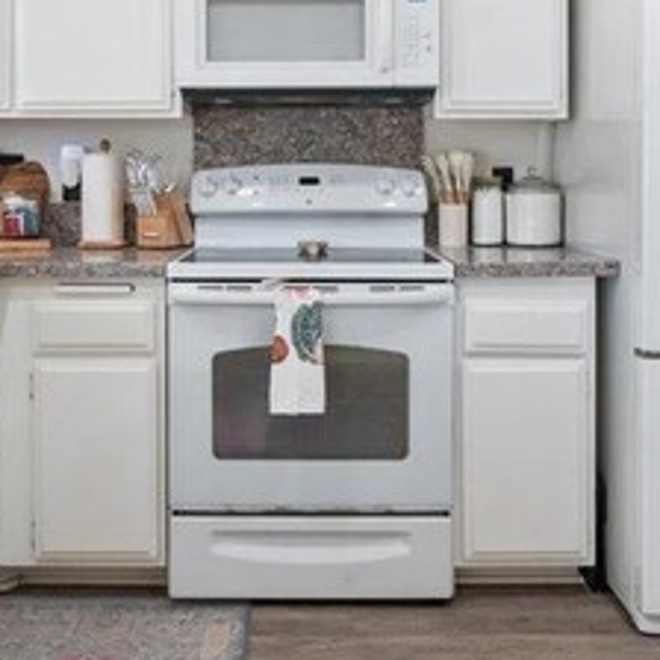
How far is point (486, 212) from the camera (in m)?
2.91
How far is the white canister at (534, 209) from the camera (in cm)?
284.8
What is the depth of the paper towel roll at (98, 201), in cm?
290.4
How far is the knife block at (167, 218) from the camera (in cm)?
290.2
